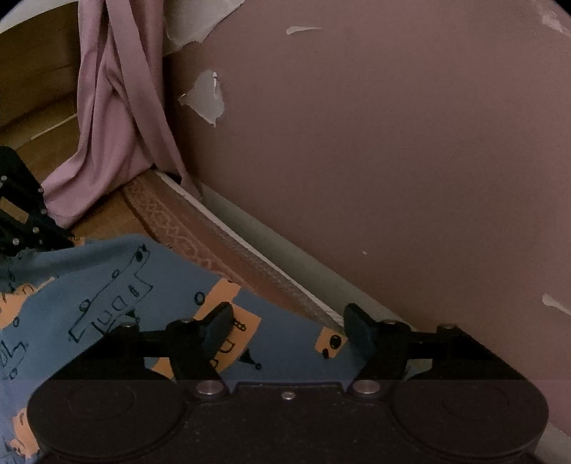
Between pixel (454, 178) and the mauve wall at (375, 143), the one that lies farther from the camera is the mauve wall at (375, 143).
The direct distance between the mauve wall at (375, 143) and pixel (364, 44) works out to 2.9in.
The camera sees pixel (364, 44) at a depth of 5.4in.
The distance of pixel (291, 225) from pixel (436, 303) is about 6.3in.
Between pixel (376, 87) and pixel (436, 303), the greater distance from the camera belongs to pixel (436, 303).
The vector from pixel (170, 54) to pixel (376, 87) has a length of 12.1in.
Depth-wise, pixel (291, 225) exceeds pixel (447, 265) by 4.0in.
